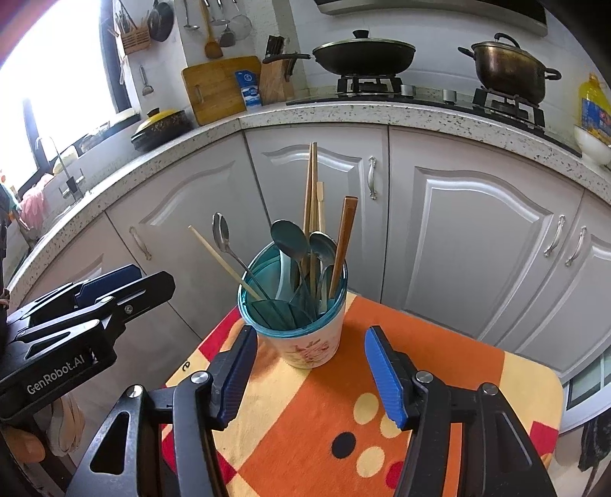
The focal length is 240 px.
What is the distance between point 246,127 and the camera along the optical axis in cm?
57.2

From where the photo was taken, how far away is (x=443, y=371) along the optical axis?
0.26m

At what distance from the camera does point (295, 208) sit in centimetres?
73.6

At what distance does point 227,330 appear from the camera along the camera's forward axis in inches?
14.41

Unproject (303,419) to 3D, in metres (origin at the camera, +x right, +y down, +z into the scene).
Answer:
(-0.005, 0.183, 0.249)

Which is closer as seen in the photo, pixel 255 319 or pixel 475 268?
pixel 255 319

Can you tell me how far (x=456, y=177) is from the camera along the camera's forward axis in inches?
14.76

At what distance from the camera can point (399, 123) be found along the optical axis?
13.90 inches

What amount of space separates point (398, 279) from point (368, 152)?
381mm

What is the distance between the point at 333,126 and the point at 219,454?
2.077ft

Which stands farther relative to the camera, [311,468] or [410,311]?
[410,311]

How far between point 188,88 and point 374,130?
2.446 ft

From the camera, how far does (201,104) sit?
68.0 cm

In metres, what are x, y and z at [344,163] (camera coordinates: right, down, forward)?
(0.088, -0.256, 0.518)

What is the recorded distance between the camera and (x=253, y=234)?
83.5cm

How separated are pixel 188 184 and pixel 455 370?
70.8cm

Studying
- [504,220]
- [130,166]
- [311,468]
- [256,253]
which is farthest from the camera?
[256,253]

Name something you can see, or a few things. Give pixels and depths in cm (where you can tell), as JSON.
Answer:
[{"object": "brown stick", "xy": [343, 245], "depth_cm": 19.5}, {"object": "metal spoon", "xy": [223, 236], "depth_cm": 22.6}, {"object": "orange-yellow patterned cloth", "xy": [382, 401]}, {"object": "cup", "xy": [304, 332], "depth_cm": 21.2}, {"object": "pale chopstick", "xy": [221, 259]}]
